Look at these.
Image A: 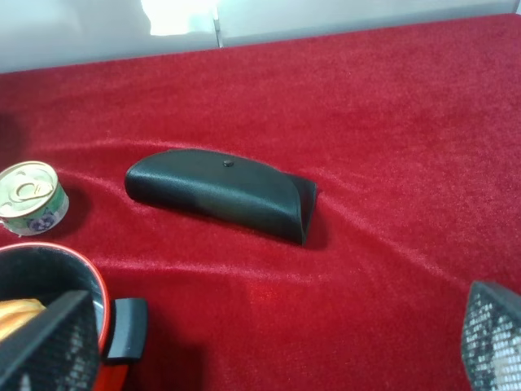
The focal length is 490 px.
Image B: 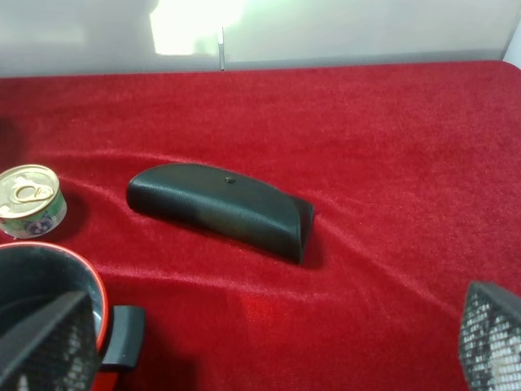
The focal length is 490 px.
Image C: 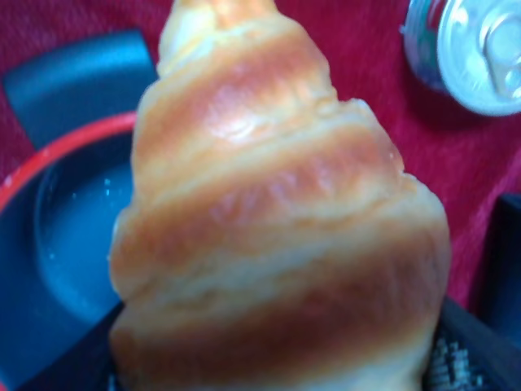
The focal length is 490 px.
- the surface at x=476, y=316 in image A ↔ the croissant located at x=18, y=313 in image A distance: 31.9 cm.
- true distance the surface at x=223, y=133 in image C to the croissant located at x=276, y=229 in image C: 2.1 cm.
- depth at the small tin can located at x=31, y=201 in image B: 45.7 cm.
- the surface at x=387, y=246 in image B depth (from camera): 47.1 cm.
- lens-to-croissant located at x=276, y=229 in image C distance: 8.0 cm.
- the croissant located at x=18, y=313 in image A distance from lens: 33.9 cm.
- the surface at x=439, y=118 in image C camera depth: 24.6 cm.
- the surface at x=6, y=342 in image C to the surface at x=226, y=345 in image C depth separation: 10.5 cm.
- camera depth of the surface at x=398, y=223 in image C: 8.3 cm.
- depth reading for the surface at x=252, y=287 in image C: 7.6 cm.
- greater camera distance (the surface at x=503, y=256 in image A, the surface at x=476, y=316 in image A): The surface at x=503, y=256 in image A.
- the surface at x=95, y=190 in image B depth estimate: 50.9 cm.
